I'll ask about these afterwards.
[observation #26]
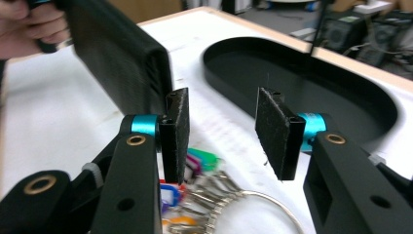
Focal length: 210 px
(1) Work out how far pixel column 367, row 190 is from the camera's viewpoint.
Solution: It's 5.1 cm away.
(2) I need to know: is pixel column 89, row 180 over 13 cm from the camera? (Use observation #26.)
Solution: no
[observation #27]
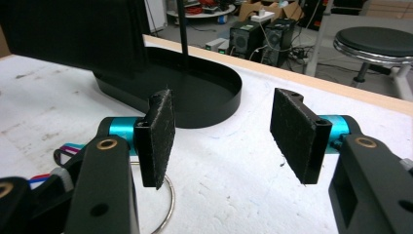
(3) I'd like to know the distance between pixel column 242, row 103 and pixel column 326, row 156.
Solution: That's roughly 14.1 cm.
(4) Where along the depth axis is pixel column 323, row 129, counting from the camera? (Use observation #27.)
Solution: 7.3 cm.
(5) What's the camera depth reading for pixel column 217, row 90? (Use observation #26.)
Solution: Estimated at 32.6 cm.
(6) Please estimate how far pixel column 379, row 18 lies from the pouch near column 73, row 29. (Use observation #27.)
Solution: Around 181.6 cm.
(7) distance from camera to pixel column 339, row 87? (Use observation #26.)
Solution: The depth is 31.7 cm.
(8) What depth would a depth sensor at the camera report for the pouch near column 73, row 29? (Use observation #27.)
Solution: It's 23.8 cm away.
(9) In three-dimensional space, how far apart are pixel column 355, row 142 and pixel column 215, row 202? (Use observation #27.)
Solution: Looks like 16.8 cm.
